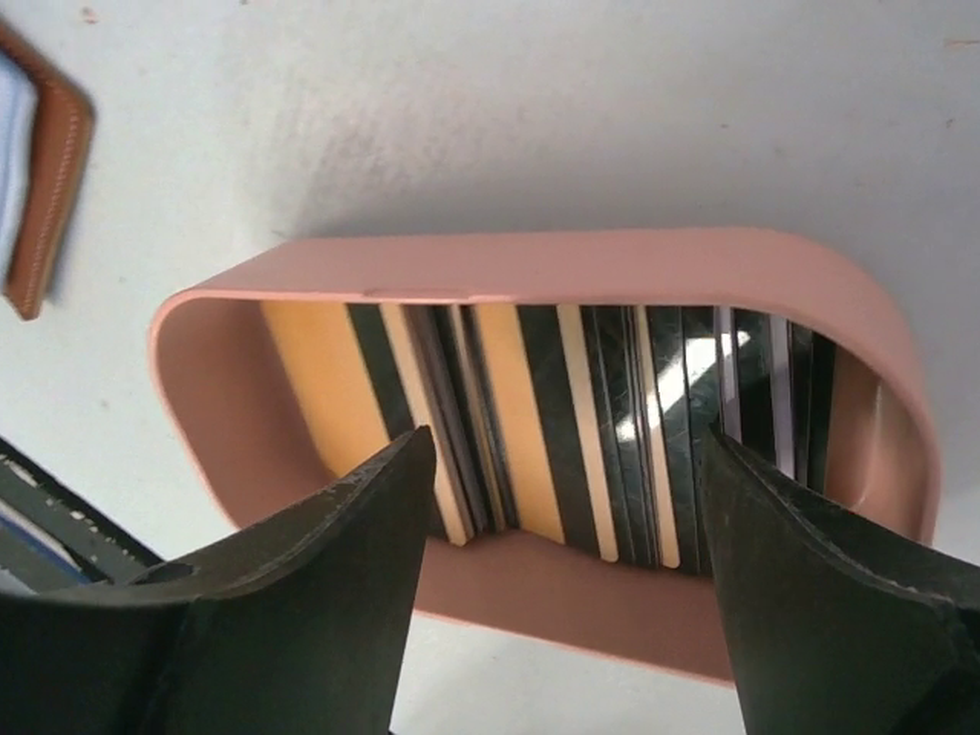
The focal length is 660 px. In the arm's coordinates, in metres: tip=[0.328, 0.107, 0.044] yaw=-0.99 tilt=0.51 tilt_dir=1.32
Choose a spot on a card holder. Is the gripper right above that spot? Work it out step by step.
Card holder: pixel (63, 111)
Where the gripper would land: (591, 401)
Offset right in the picture: about -0.169 m
Offset up in the picture: about 0.060 m
Picture right, in the arm's axes = (cos(yaw), sin(yaw)) = (cos(-0.99), sin(-0.99)) = (0.549, -0.836)
Picture up, in the arm's axes = (-sin(yaw), cos(yaw)) = (0.836, 0.549)
Move = offset right * picture right + offset up * picture up = -0.169 * (0.549, -0.836) + 0.060 * (0.836, 0.549) = (-0.043, 0.174) m
Goal = tip + move = (0.328, 0.107) + (-0.043, 0.174) = (0.285, 0.281) m
Distance to move = sqrt((-0.043)^2 + 0.174^2) = 0.179 m
Lined up (within 0.02 m)? 0.179 >= 0.02, so no
